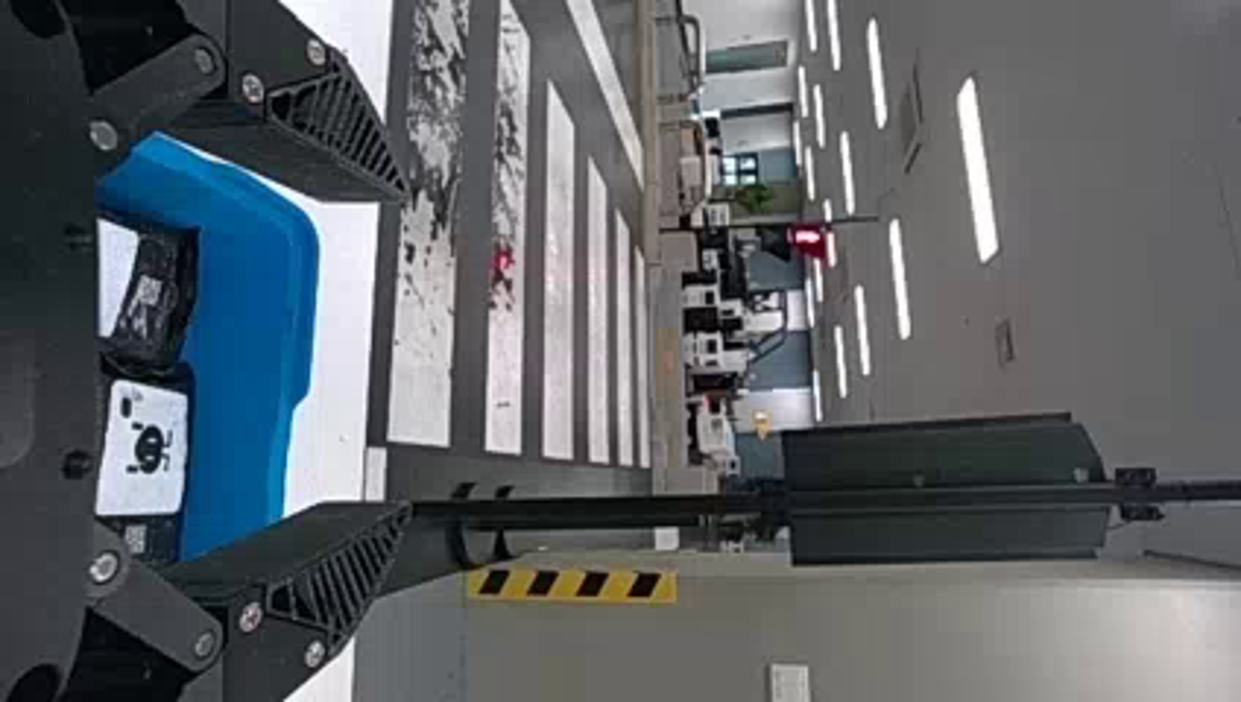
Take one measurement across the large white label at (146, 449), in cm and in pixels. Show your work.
True span ≈ 6.6 cm
Endpoints: (138, 514), (154, 386)
Span in pixels = √((154 − 138)² + (514 − 386)²) = 129 px
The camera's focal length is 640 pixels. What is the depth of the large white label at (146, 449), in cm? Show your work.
Depth = focal length × true span ÷ span in pixels = 640 × 6.6 ÷ 129 = 32.7 cm
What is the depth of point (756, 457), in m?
7.157
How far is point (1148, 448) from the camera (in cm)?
245.2
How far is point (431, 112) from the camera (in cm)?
233.1
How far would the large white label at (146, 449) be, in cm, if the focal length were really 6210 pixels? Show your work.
Depth = focal length × true span ÷ span in pixels = 6210 × 6.6 ÷ 129 = 317.7 cm
